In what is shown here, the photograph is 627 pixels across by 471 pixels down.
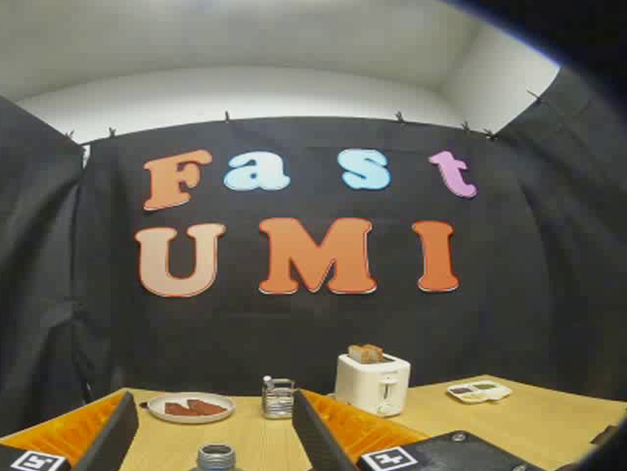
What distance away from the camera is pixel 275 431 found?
0.531m

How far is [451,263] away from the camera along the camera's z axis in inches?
38.96

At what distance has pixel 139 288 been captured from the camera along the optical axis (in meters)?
0.914

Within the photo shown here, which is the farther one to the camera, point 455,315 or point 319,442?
point 455,315

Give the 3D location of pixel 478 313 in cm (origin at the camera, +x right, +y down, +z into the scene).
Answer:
(57.2, 25.2, 93.9)

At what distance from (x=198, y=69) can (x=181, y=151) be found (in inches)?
31.00

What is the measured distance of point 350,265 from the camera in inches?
38.08

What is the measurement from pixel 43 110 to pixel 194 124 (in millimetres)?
1191

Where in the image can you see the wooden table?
[538, 429]

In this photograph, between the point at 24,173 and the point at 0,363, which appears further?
the point at 24,173

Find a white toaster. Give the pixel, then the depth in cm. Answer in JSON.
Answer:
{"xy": [372, 382], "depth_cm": 56.6}

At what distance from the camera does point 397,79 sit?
5.109ft

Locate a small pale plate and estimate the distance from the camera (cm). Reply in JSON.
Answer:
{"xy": [192, 407], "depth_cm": 60.6}

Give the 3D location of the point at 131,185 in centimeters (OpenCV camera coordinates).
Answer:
(-64.6, -23.5, 103.3)

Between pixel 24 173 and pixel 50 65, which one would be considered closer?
pixel 24 173

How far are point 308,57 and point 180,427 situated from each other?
5.940ft

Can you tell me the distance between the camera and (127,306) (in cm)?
89.5

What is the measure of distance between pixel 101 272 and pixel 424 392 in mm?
1135

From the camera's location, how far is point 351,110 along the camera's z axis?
1.406 m

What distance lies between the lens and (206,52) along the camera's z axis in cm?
136.3
